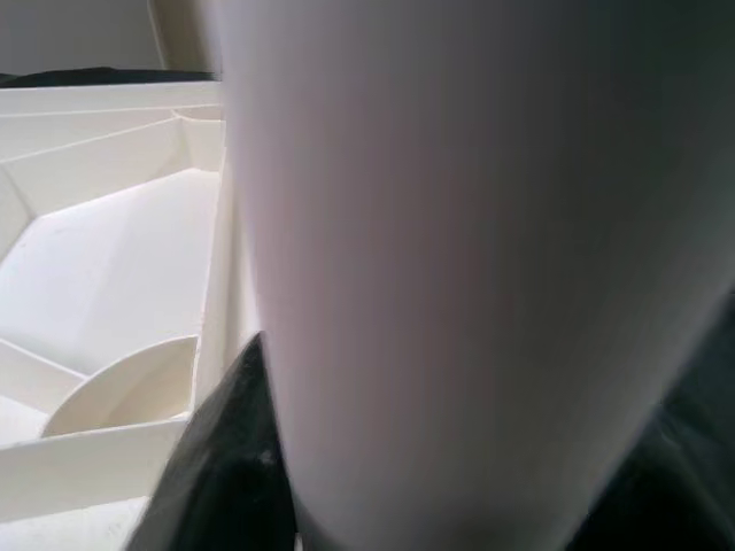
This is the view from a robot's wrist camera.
[INFO] depth order the surface at (655, 176) vs the surface at (95, 248) - farther: surface at (95, 248)
[INFO] the surface at (62, 350) vs the surface at (674, 184) closest: surface at (674, 184)
[INFO] the surface at (322, 315) distance to camera (millimeters): 56
[INFO] the surface at (691, 160) depth from viewpoint (millimeters): 48
[INFO] straight-line distance the surface at (322, 315) to the surface at (655, 176) (millimeters): 39
[INFO] the surface at (579, 341) depth estimate (millimeters): 55
[INFO] the surface at (62, 350) ↔ the surface at (674, 184) distance (millimeters): 224
